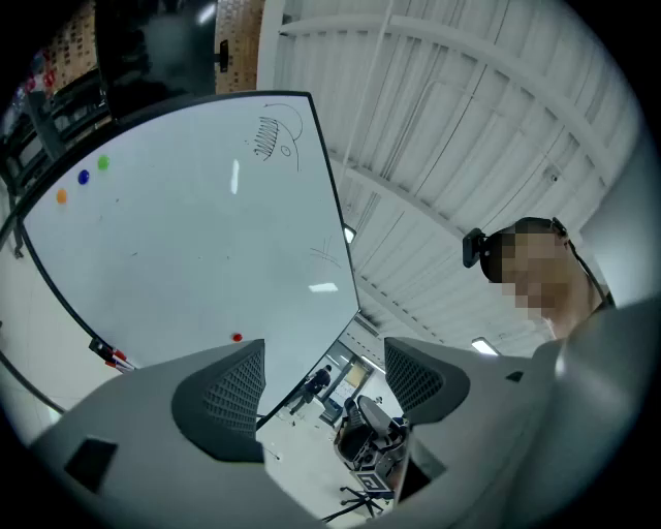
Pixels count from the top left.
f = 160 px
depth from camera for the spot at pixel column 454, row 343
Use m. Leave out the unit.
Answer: 2.190
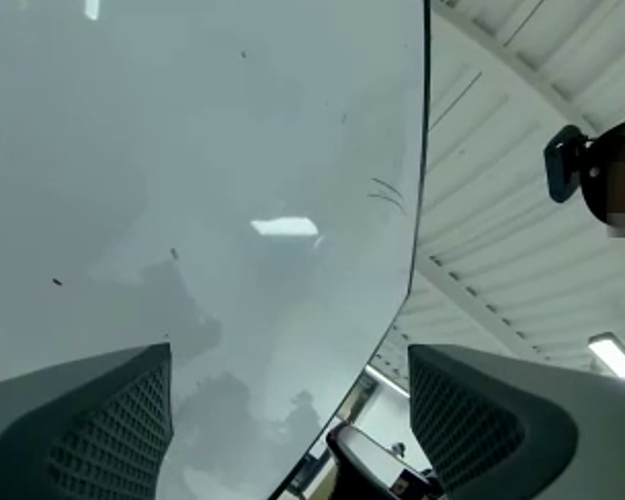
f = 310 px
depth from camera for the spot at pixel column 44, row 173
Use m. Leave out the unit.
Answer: 0.106
